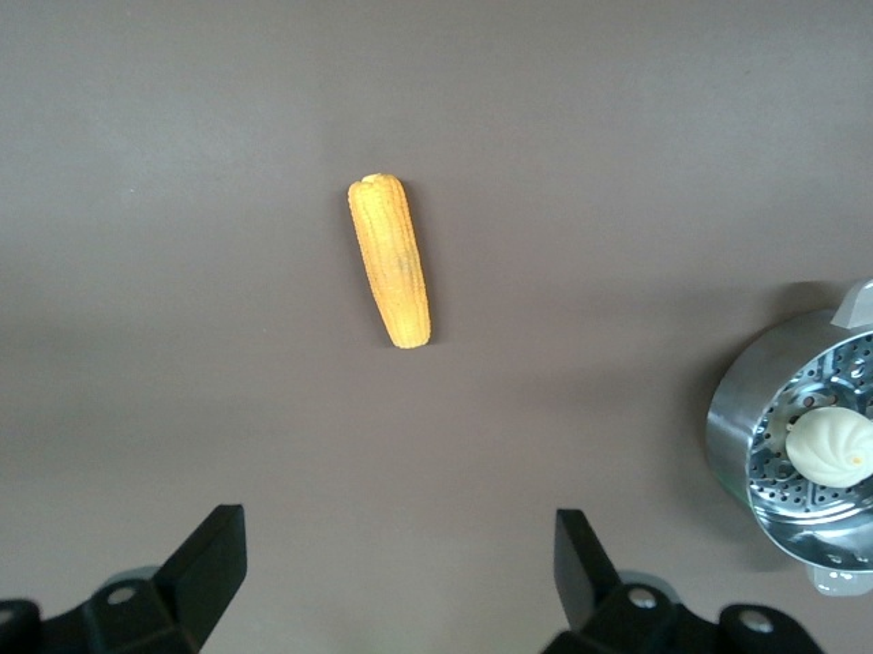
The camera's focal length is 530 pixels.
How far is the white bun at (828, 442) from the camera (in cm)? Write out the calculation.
Real size ~ 7.6 cm
Opposite edges: (828, 408), (828, 487)
Size in the image = 487 - 408 = 79 px
Distance = focal length * real size / size in the image = 530 * 7.6 / 79 = 51.0 cm
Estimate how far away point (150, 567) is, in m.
0.58
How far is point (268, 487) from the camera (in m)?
0.56
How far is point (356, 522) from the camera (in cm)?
56.7
